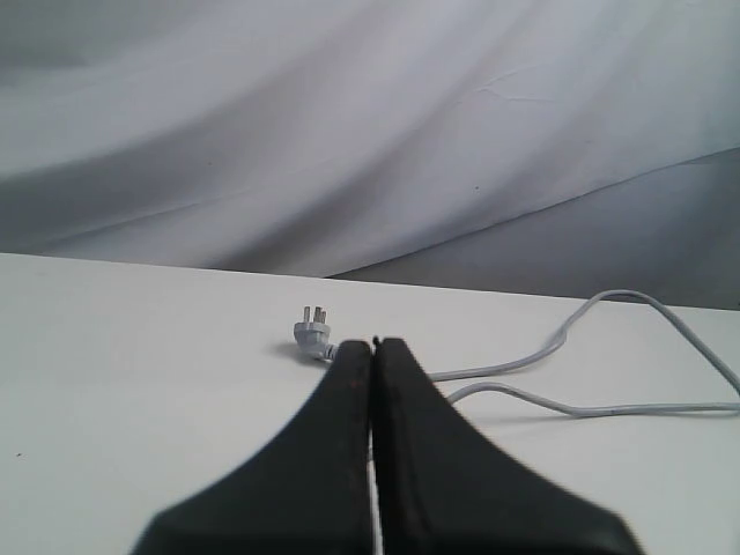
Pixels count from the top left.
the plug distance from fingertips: 416 millimeters
